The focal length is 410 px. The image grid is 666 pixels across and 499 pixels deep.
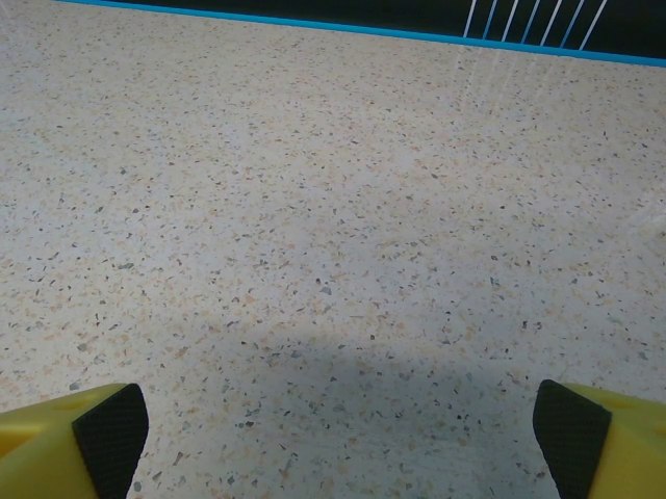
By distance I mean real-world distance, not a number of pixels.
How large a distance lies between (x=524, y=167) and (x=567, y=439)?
0.706 ft

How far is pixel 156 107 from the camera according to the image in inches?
11.35

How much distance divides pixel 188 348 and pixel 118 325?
3.6cm

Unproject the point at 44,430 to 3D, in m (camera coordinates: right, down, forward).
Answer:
(-0.050, 0.031, 0.069)

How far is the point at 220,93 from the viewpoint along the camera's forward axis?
0.989 feet

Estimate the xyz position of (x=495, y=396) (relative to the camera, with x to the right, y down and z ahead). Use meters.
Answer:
(0.067, 0.060, 0.169)

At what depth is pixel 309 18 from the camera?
393 mm

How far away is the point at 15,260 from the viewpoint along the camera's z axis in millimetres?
203

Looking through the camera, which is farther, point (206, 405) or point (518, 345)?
point (518, 345)

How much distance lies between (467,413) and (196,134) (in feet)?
0.759

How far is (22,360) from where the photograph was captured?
171 mm

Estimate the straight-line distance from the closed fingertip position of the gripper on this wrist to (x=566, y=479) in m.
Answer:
0.049

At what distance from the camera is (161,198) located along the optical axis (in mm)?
233

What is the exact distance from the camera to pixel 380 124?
284 millimetres

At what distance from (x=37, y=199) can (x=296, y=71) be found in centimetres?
20.4

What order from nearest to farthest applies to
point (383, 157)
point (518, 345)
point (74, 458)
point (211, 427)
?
point (74, 458), point (211, 427), point (518, 345), point (383, 157)

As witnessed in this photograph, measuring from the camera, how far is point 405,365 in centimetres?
17.6

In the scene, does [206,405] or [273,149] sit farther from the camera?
[273,149]

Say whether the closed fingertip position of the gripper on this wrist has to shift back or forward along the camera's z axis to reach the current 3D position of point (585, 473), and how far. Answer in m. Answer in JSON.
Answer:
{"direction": "back", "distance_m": 0.017}

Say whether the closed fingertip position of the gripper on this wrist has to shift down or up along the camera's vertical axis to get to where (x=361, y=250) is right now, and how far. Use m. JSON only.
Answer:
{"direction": "up", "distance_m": 0.037}

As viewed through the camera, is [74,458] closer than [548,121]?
Yes

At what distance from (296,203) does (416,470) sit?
14.7 cm

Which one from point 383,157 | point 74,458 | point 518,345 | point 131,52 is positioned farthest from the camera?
point 131,52

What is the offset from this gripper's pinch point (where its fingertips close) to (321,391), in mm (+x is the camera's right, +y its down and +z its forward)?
(-7, 22, 75)

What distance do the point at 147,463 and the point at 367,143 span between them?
213 millimetres

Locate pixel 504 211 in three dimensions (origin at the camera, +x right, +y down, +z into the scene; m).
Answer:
(0.099, -0.025, 0.236)

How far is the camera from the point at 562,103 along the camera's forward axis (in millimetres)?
309
